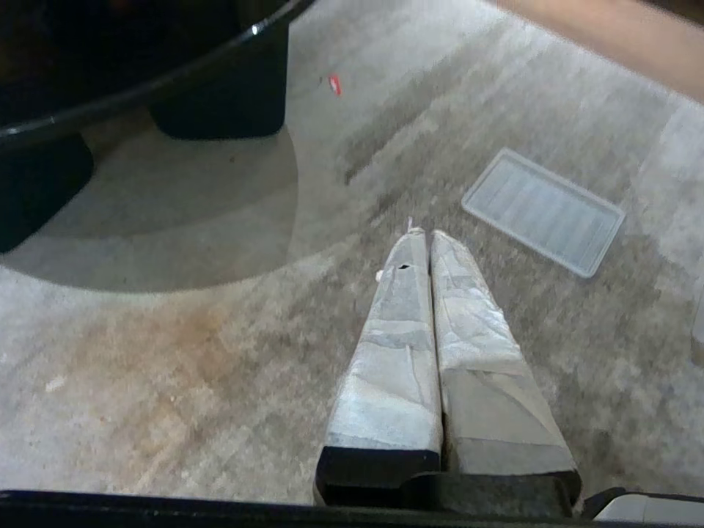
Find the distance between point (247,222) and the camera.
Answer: 857 mm
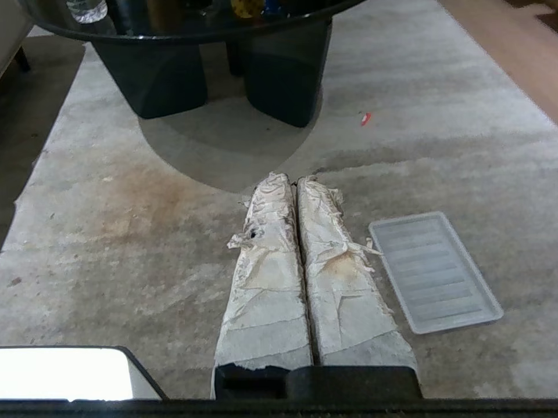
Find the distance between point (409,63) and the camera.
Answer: 1322 mm
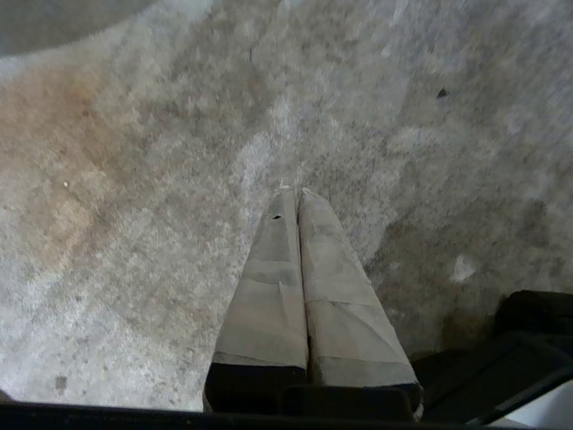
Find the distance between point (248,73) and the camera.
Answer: 497 mm
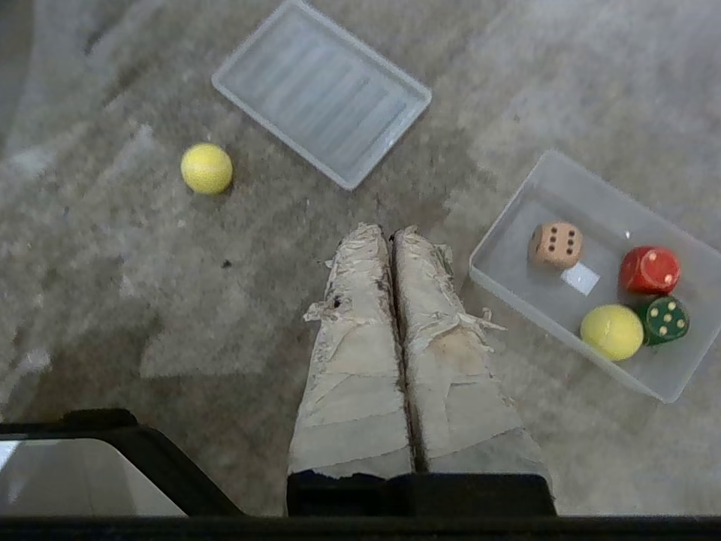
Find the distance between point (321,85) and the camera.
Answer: 682 mm
